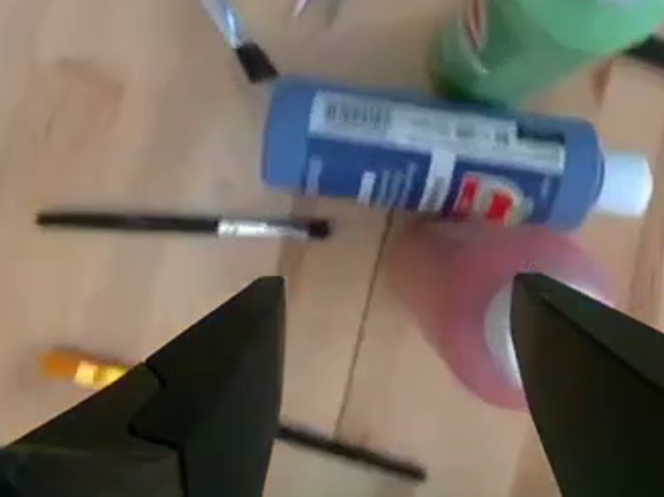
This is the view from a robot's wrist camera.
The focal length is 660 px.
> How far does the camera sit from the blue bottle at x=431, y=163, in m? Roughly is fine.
0.26 m from the camera.
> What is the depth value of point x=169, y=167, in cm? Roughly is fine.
I'd estimate 30 cm.
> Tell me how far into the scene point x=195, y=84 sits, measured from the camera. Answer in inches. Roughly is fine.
Depth: 12 in.
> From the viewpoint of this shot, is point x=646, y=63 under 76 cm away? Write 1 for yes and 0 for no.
1
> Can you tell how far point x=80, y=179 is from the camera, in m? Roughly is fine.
Maybe 0.30 m.
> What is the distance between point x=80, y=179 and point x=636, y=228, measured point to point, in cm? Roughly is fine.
roughly 26 cm
